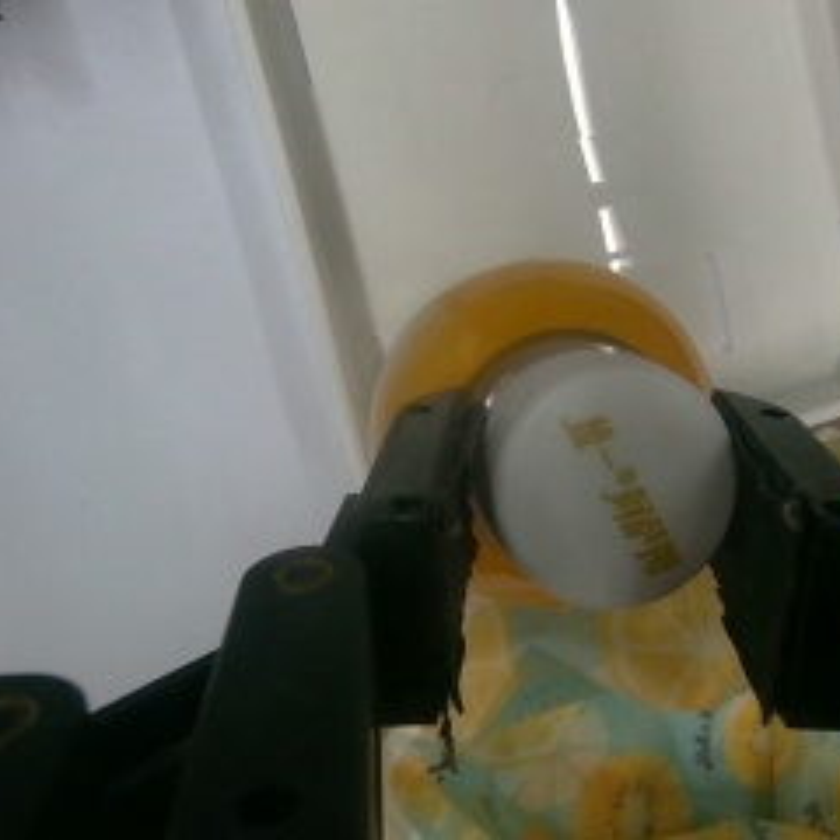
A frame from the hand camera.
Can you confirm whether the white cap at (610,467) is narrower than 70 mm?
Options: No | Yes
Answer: Yes
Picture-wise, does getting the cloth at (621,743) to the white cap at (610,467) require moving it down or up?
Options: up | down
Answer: up
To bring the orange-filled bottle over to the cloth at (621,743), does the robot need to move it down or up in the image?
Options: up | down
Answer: down
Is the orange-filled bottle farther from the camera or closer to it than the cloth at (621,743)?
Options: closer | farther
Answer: closer
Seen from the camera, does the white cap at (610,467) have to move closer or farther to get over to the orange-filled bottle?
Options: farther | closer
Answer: farther
